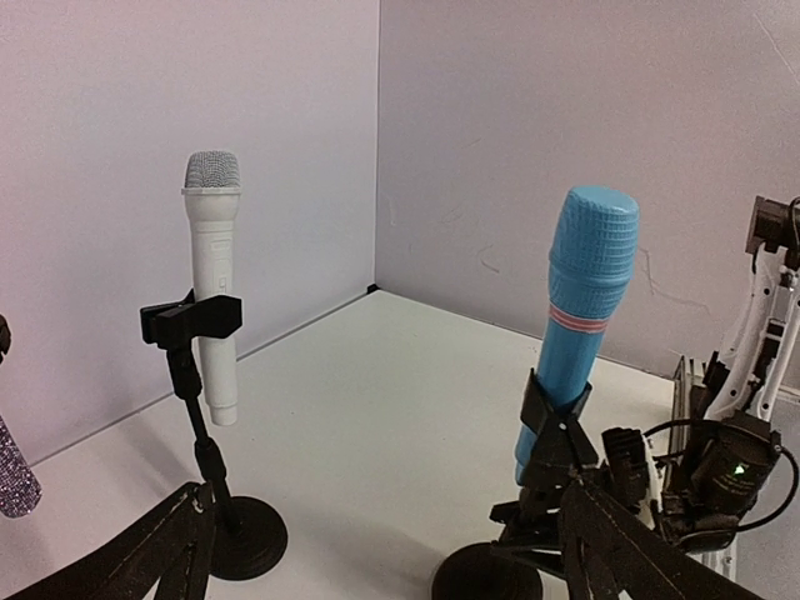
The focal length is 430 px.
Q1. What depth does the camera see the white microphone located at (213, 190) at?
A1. Approximately 292 millimetres.

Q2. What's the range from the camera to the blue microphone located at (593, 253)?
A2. Approximately 185 millimetres.

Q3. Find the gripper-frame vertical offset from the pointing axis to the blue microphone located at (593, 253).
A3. Up 25 millimetres.

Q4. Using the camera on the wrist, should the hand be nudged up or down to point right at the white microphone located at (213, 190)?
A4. Up.

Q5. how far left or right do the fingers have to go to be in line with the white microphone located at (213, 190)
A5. Left 130 millimetres.

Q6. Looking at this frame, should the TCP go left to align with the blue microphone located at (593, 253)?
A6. No.

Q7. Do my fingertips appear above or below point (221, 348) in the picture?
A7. Below.

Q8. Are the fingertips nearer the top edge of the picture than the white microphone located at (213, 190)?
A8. No.

